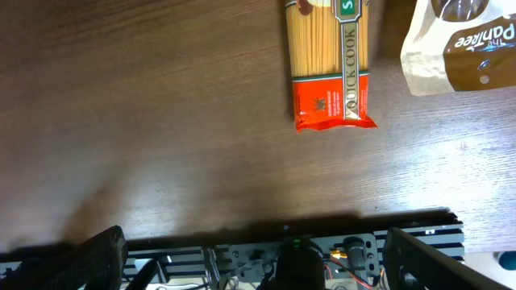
If the packet at (459, 44) shifted slightly right in the frame, would the horizontal distance between the packet at (459, 44) and the spaghetti pack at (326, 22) shrink?
No.
I want a half-size crop that excludes the packet at (459, 44). Which half do I discard, right or left?
Right.
